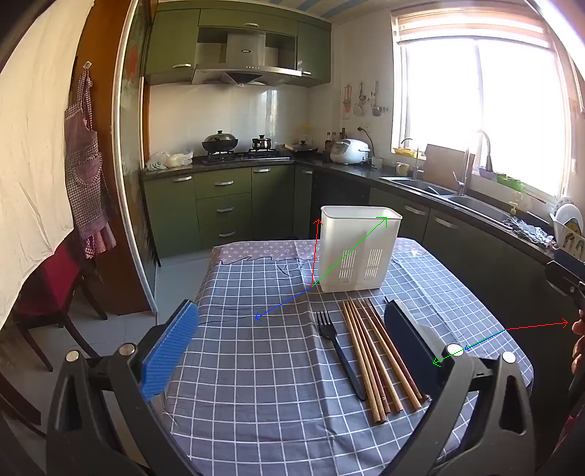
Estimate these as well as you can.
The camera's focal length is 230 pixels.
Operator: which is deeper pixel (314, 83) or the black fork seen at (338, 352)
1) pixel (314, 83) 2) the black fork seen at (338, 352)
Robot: 1)
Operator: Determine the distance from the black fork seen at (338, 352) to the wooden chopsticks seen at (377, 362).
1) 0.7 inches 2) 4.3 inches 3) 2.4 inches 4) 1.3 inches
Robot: 3)
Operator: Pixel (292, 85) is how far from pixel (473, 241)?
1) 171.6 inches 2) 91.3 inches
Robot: 2)
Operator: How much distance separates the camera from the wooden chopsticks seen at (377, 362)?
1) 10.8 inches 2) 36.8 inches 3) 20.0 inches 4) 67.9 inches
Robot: 1)
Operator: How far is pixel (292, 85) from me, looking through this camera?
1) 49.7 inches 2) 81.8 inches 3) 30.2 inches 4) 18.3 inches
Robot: 2)
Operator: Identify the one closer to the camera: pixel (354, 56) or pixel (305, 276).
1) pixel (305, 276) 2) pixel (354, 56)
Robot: 1)
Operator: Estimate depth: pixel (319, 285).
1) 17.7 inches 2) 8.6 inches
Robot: 1)
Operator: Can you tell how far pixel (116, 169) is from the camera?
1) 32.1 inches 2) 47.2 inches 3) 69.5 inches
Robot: 1)
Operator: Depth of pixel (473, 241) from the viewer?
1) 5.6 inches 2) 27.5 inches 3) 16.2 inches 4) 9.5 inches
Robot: 2)
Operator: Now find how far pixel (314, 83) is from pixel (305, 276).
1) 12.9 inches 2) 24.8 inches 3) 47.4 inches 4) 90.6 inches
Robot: 4)
